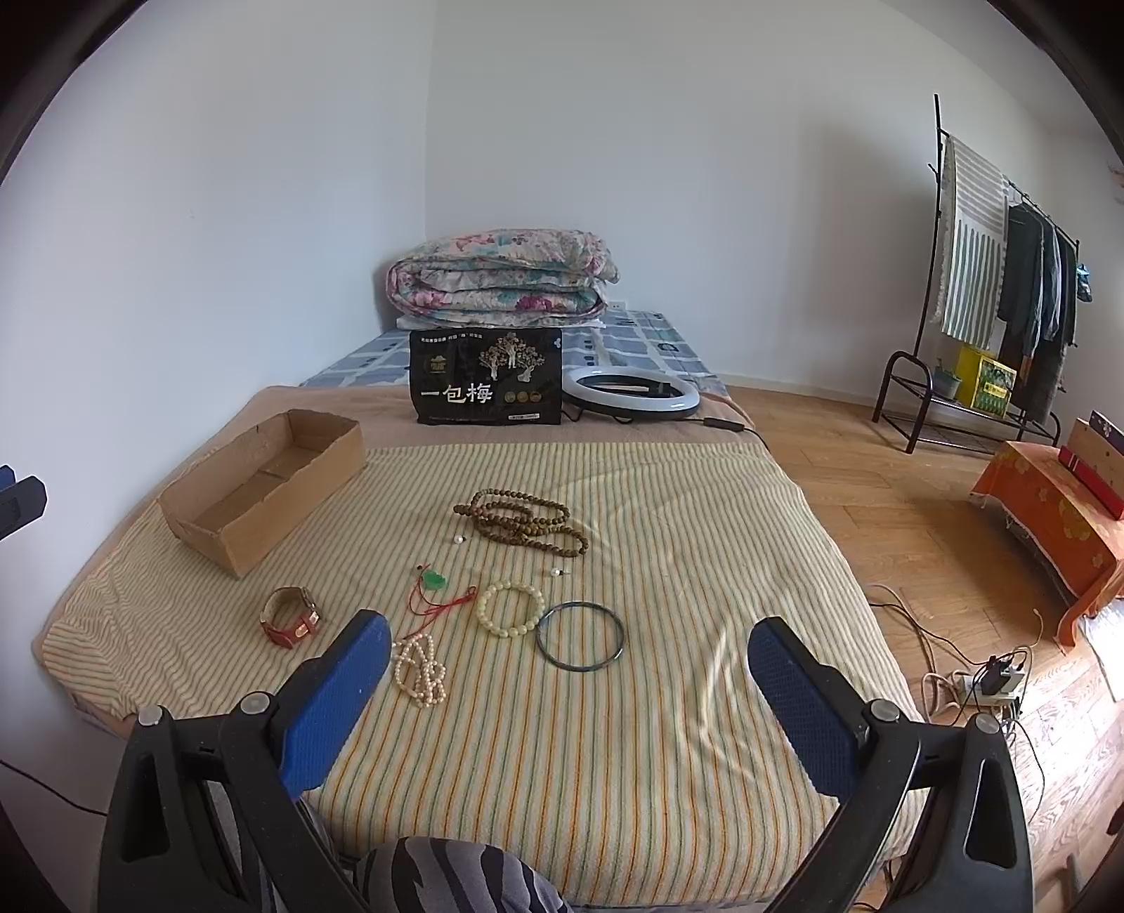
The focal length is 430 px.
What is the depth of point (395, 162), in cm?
112.7
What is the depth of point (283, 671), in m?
0.27
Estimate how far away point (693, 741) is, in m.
0.25
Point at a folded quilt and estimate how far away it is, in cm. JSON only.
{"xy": [499, 278], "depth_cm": 124.4}
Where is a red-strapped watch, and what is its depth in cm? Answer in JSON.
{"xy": [290, 616], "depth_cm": 32.1}
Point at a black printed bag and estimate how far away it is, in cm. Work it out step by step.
Pixel: (487, 385)
Edge pixels: (485, 328), (486, 425)
Apparent size = √((486 − 485)² + (425 − 328)²) = 97 px
Actual size ≈ 14.8 cm
Distance from the camera = focal length × actual size / apparent size = 430 × 14.8 / 97 = 65.6 cm
